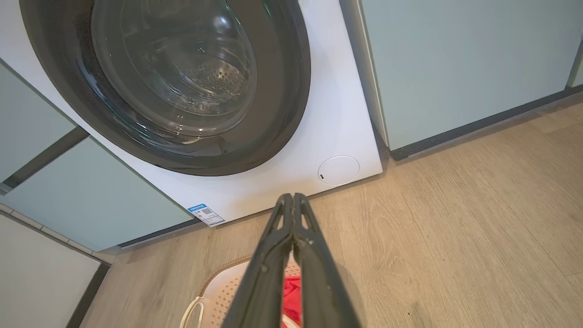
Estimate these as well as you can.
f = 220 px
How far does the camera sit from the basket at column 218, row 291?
46.2 centimetres or so.

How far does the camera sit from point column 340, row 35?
38.2 centimetres or so.

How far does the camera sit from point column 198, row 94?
46.9 centimetres or so.

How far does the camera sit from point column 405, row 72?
43.7 centimetres or so.

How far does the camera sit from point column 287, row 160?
55.8 centimetres or so.

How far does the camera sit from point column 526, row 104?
48.7 centimetres or so.

